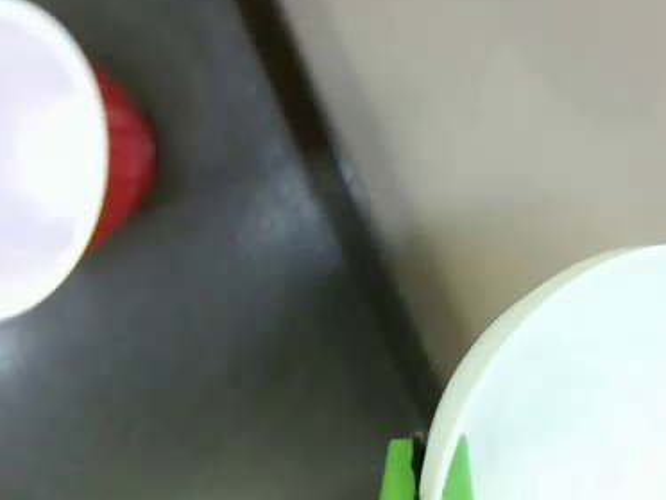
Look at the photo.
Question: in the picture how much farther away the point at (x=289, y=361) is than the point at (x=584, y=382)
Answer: 0.151 m.

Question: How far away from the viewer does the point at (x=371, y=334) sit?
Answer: 0.286 m.

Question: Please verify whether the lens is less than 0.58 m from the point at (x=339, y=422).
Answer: Yes.

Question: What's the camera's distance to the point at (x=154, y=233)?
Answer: 0.281 m.

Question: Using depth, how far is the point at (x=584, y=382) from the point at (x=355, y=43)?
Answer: 0.184 m.

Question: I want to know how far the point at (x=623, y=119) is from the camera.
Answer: 0.271 m.

